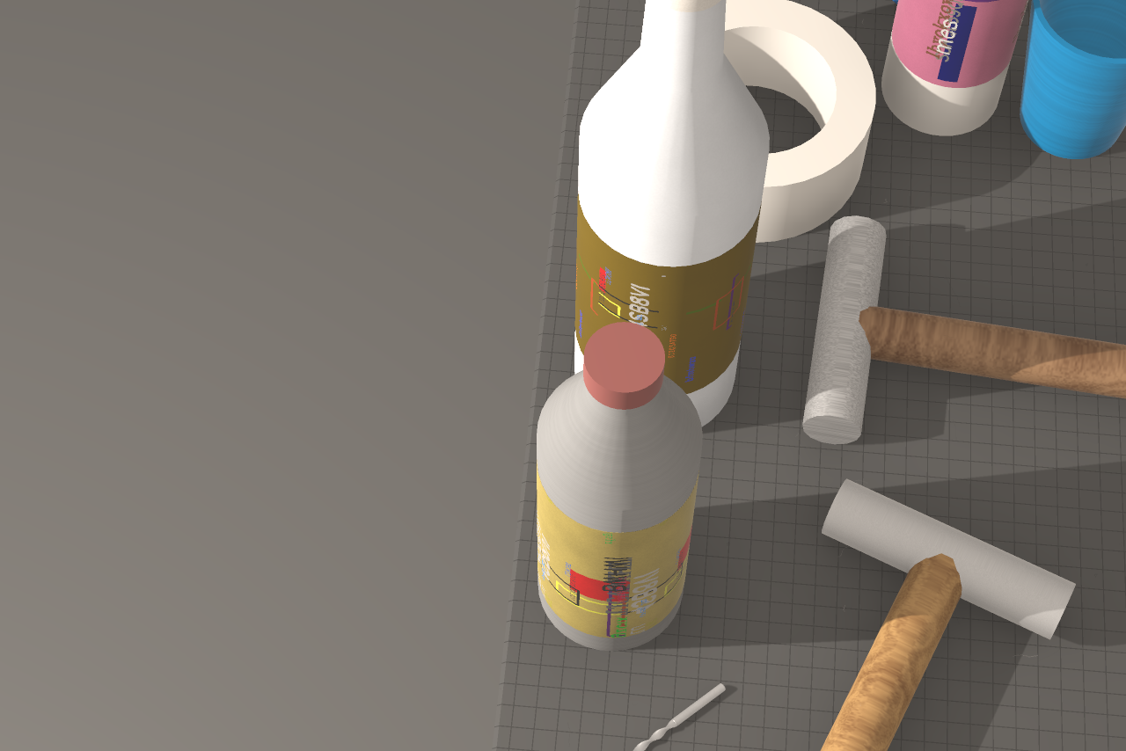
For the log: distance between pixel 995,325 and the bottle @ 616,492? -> 10.5 inches
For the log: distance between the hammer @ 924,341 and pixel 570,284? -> 6.8 inches
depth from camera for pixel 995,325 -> 40.8 inches
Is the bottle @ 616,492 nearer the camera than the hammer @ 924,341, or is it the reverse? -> the bottle
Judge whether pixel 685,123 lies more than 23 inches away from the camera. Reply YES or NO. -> YES
